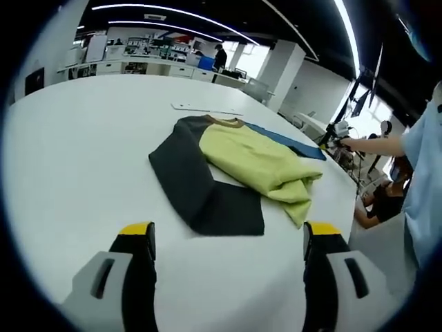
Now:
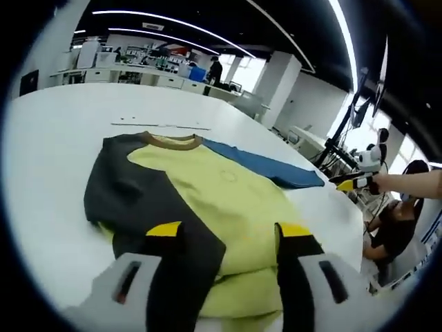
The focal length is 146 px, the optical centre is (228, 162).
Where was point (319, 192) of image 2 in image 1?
[321, 162]
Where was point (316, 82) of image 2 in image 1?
[320, 70]
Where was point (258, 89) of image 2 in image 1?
[263, 76]
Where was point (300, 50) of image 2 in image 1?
[303, 39]
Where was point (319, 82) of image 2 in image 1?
[322, 70]
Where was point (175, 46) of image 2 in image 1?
[177, 35]
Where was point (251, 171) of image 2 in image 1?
[277, 143]
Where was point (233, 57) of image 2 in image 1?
[237, 44]
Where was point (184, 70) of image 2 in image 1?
[192, 59]
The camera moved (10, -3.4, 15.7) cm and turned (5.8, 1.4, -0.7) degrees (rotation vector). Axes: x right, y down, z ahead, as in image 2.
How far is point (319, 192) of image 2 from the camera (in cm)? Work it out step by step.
Same point in image 1: (321, 162)
Lens distortion: too large to triangulate
Estimated depth ≈ 37.4 cm
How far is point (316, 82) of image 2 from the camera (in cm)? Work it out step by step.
Same point in image 1: (320, 70)
Lens distortion: too large to triangulate
Estimated depth ≈ 373.6 cm
